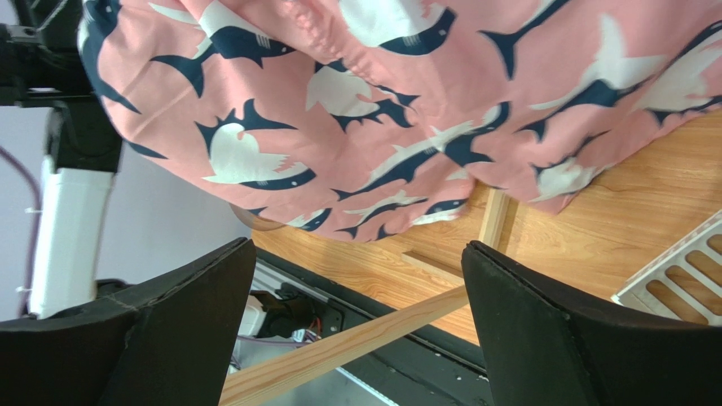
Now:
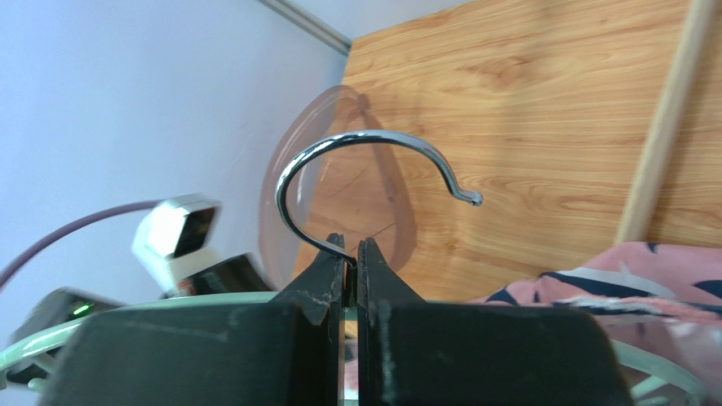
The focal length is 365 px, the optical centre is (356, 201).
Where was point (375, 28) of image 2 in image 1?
out of view
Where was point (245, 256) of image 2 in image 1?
moved
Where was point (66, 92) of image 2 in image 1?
out of view
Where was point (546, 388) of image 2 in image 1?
on the gripper
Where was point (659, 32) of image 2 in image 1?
out of view
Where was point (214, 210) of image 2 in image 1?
moved
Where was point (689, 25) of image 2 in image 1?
out of view
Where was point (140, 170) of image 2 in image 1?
hidden
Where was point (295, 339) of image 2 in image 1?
on the gripper
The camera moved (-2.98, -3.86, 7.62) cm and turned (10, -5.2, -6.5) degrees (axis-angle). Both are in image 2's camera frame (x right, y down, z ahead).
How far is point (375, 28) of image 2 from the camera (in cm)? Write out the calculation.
Match in image 1: out of view, so can't triangulate
Depth by eye ≈ 82.7 cm
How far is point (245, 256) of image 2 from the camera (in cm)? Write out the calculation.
Match in image 1: it moved, so can't triangulate
Depth by eye ≈ 31.2 cm
